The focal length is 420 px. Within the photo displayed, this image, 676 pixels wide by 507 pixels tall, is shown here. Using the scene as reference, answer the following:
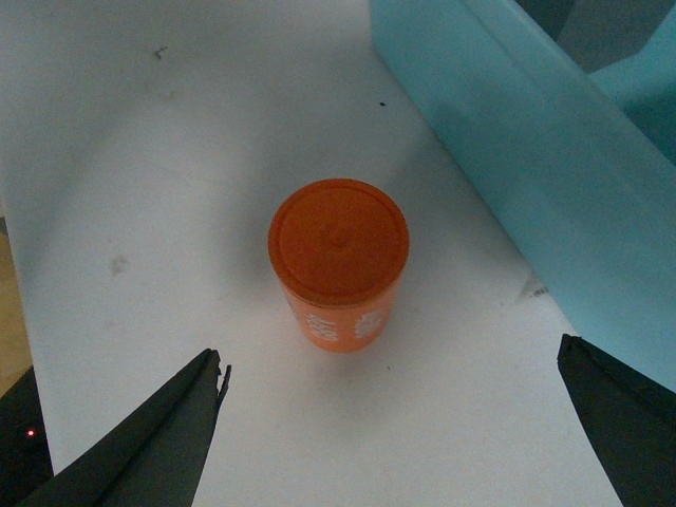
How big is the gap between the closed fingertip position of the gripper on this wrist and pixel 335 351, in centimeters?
9.5

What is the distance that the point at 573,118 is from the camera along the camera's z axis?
0.14 meters

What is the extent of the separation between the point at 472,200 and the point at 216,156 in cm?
14.8

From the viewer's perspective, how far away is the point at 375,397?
191 mm

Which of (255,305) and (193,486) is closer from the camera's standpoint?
(193,486)

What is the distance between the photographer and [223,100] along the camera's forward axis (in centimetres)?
26.2

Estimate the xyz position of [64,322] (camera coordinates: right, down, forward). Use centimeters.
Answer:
(-13.6, 3.2, 20.7)

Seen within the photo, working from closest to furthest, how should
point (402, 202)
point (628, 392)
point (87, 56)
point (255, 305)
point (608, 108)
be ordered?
1. point (628, 392)
2. point (608, 108)
3. point (255, 305)
4. point (402, 202)
5. point (87, 56)

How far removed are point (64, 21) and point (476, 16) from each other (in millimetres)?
293

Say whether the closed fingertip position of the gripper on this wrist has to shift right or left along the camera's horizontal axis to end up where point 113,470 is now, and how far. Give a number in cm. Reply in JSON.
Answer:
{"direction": "left", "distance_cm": 4.3}

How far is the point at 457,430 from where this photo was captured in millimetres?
186

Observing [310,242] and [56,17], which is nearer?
[310,242]

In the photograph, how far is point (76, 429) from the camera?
187 mm

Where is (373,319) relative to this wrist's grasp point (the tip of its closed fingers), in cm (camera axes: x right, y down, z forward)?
(0.5, 0.0, 5.3)

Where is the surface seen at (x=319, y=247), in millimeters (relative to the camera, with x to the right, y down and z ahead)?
(-6, -3, 135)

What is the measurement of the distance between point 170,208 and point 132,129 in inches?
2.56

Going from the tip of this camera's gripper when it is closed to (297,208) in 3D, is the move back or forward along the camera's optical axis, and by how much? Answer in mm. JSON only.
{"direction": "forward", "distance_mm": 40}

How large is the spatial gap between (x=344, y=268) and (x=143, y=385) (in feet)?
0.41

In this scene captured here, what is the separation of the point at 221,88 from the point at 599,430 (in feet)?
0.87

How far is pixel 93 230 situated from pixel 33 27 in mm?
180

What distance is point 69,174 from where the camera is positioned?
24.3 cm

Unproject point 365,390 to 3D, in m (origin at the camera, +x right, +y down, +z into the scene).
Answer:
(0.013, 0.060, 0.192)

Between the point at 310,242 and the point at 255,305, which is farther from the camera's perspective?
the point at 255,305

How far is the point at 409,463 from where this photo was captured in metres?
0.18

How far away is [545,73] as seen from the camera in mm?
139

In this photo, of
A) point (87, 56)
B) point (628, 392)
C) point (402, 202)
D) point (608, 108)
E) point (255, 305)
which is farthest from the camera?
point (87, 56)

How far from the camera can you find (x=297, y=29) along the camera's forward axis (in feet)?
0.95
